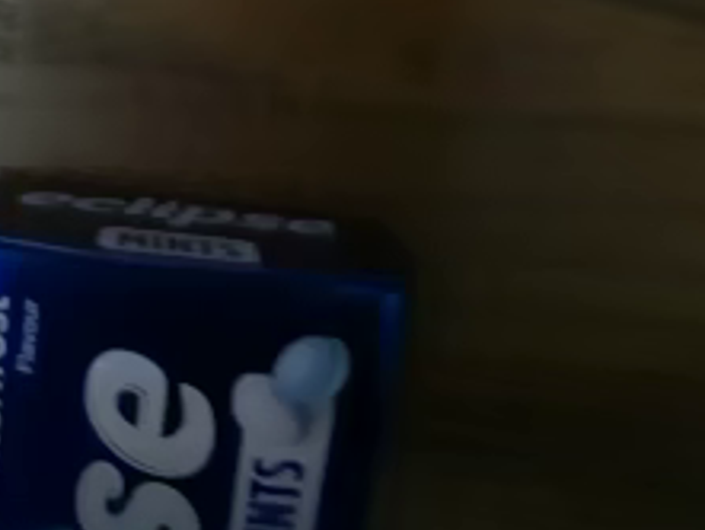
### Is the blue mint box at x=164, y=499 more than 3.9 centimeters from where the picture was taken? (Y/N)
Y

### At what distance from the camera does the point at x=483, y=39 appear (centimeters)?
10.6 centimeters

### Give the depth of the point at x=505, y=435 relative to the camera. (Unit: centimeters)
11.7 centimeters

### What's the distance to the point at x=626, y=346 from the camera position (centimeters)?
11.7 centimeters

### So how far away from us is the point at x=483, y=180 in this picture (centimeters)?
10.9 centimeters

